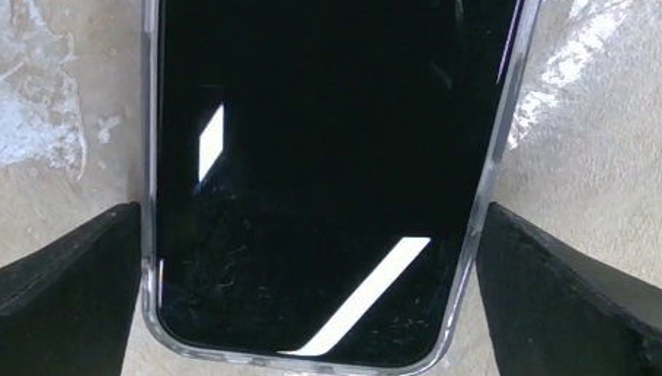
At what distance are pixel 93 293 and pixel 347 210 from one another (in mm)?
55

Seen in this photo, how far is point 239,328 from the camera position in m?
0.15

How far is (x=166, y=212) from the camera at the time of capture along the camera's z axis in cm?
14.0

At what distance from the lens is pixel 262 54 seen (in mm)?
123

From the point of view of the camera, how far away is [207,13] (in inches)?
4.70

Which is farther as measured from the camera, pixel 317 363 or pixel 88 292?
pixel 317 363

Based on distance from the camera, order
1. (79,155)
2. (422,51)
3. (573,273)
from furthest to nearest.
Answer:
1. (79,155)
2. (422,51)
3. (573,273)

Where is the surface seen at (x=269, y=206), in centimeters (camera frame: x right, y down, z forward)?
(-1.4, 0.4, 13.9)

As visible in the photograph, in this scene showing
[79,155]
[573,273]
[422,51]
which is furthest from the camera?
[79,155]

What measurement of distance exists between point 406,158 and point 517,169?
0.102 ft

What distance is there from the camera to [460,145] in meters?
0.13

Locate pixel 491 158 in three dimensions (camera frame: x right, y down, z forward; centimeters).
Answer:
(3.4, -0.7, 13.5)

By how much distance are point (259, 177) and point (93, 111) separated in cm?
4.1

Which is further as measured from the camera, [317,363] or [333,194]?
[317,363]

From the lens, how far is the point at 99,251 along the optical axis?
11.8 cm

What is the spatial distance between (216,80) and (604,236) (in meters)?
0.10

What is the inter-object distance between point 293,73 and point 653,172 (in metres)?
0.09

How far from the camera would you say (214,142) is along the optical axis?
5.21 inches

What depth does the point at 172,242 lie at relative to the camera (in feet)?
0.47

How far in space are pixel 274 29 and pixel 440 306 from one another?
0.247 feet

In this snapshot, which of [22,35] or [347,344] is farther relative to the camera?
[347,344]

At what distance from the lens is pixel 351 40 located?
122 mm

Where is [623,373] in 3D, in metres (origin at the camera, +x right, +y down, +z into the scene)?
(0.037, 0.024, 0.083)
